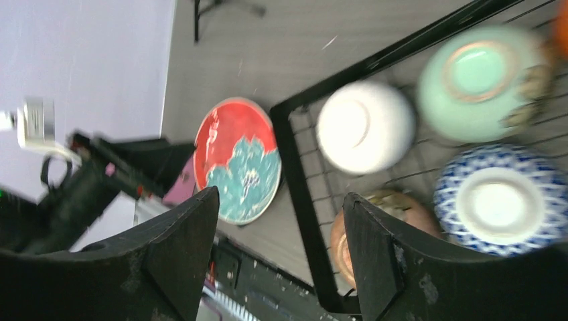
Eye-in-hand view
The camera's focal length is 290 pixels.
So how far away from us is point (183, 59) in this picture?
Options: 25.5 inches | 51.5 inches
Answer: 25.5 inches
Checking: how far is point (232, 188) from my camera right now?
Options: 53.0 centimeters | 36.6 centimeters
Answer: 53.0 centimeters
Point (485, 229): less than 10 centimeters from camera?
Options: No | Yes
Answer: No
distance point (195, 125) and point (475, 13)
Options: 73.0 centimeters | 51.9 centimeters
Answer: 51.9 centimeters
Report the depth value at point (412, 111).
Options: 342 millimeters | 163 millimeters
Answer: 342 millimeters
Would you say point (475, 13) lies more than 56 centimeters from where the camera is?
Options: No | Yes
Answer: No
